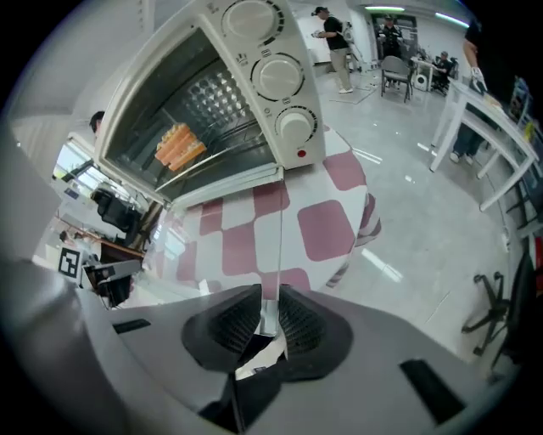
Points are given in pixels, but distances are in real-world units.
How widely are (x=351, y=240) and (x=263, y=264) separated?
12.5 cm

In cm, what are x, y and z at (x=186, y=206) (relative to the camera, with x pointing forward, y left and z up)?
(29.3, 22.1, 3.5)

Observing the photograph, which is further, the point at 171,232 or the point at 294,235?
the point at 171,232

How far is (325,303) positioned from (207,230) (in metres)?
0.246

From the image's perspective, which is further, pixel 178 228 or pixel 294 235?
pixel 178 228

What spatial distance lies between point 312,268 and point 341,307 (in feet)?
0.300

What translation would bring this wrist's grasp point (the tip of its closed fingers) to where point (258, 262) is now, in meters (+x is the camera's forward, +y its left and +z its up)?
(0.074, 0.013, -0.008)

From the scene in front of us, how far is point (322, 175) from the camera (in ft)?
0.673

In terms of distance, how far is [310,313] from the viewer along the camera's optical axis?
64mm

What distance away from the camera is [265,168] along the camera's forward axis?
21.8cm

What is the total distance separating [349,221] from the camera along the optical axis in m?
0.161

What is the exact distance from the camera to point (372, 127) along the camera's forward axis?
1.148 metres

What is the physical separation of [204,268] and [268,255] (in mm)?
129

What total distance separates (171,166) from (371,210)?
1.423 feet

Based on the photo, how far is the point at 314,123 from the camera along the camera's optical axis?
0.440ft

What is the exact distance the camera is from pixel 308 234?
17.2 centimetres

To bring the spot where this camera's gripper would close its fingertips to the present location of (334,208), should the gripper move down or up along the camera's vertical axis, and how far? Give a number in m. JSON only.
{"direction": "up", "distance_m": 0.070}

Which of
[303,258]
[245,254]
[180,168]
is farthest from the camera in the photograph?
[180,168]

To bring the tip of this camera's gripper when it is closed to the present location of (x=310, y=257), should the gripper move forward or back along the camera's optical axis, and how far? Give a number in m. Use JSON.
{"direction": "forward", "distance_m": 0.052}

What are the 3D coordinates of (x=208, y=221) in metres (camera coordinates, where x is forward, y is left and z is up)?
(0.257, 0.136, -0.002)

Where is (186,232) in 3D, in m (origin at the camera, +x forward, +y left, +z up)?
(0.272, 0.205, -0.028)

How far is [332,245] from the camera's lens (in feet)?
0.511

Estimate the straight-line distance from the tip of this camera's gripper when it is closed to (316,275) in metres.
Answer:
0.076

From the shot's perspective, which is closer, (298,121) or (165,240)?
(298,121)

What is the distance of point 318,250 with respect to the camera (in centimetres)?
15.9

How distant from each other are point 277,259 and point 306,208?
87mm

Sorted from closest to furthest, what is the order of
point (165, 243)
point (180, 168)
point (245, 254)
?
point (245, 254) < point (180, 168) < point (165, 243)
